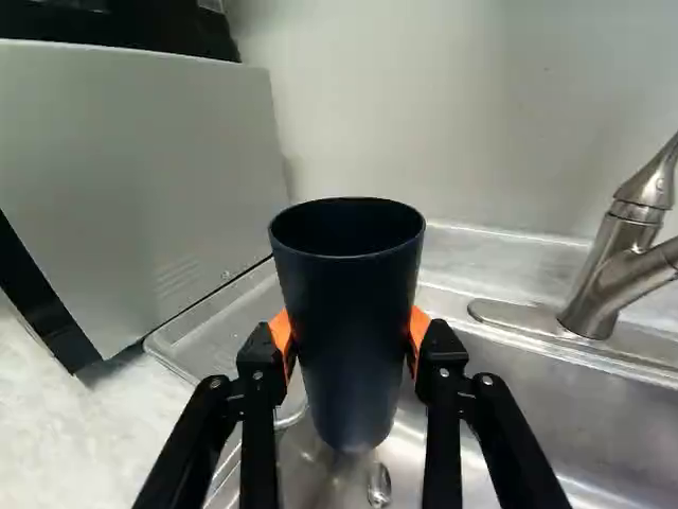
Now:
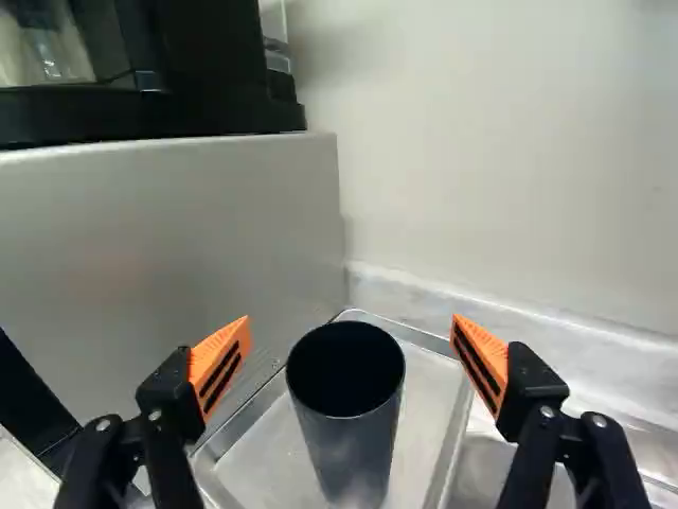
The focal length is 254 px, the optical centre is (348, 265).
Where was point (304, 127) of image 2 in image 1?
[237, 60]
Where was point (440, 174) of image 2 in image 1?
[362, 108]
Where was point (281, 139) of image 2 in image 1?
[212, 63]
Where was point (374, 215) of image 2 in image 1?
[314, 154]
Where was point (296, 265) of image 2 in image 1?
[237, 185]
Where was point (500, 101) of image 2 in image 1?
[401, 37]
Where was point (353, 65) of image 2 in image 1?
[282, 9]
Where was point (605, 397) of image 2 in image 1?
[497, 285]
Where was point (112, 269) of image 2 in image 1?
[67, 147]
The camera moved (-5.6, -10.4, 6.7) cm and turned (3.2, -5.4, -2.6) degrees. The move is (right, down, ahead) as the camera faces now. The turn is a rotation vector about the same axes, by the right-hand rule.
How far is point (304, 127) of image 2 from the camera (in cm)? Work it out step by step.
Same point in image 1: (237, 60)
Lens distortion: small
With the camera's turn undone = (237, 60) rotated by (-3.2, 5.4, 2.6) degrees = (277, 85)
Disparity in y = 85 - 127 = -42 px
Pixels from centre = 85 - 265 = -180 px
Depth = (focal length * move down - pixels from centre * move ahead) / disparity = (254 * (-10.4) - (-180) * 6.7) / (-42) = (-2641.6 - (-1206)) / (-42) = -1435.6 / (-42) = 34.2 cm
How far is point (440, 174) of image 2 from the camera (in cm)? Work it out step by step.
Same point in image 1: (362, 108)
Lens distortion: small
With the camera's turn undone = (362, 108) rotated by (-3.2, 5.4, 2.6) degrees = (392, 127)
Disparity in x = 392 - 440 = -48 px
Pixels from centre = 392 - 348 = 44 px
Depth = (focal length * move right - pixels from centre * move ahead) / disparity = (254 * (-5.6) - 44 * 6.7) / (-48) = (-1422.4 - 294.8) / (-48) = -1717.2 / (-48) = 35.8 cm
